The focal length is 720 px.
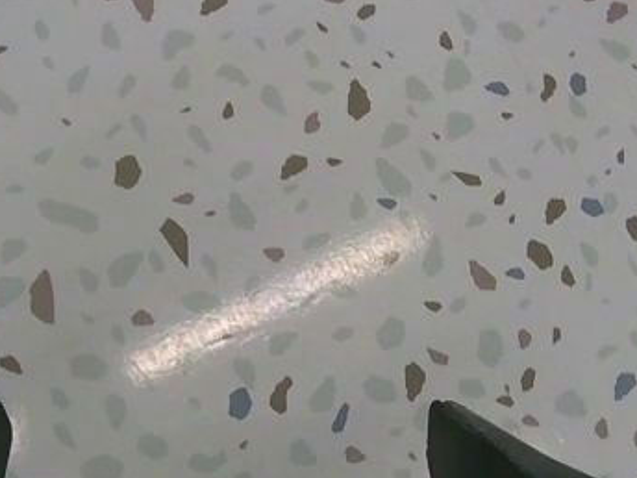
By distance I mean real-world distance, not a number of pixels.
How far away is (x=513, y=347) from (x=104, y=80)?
270 mm

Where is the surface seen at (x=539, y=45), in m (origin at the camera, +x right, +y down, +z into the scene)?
(0.138, -0.121, 0.478)

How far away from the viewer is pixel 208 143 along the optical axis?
1.303ft

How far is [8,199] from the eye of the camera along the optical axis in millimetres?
358

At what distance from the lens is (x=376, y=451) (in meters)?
0.372

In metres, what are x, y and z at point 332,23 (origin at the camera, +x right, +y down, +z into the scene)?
(0.007, -0.127, 0.441)

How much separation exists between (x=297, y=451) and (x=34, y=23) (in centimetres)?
26.9

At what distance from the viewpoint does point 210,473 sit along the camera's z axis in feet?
1.135

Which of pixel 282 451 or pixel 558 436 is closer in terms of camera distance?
pixel 282 451

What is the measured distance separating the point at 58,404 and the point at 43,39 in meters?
0.197

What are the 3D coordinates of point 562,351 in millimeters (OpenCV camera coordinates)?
(138, 64, 419)

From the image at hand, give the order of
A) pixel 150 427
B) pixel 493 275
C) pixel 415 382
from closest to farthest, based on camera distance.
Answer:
pixel 150 427
pixel 415 382
pixel 493 275

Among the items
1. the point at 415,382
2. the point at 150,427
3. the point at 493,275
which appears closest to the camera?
the point at 150,427

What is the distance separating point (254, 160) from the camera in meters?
0.402

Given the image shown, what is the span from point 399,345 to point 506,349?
0.209ft

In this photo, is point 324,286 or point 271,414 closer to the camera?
point 271,414

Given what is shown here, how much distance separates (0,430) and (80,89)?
0.282 m

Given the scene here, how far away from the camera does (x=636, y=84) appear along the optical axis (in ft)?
1.607

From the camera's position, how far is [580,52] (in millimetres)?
485

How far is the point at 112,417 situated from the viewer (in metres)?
0.341

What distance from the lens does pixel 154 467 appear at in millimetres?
340

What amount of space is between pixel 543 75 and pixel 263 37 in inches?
7.02

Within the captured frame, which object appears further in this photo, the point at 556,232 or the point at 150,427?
the point at 556,232
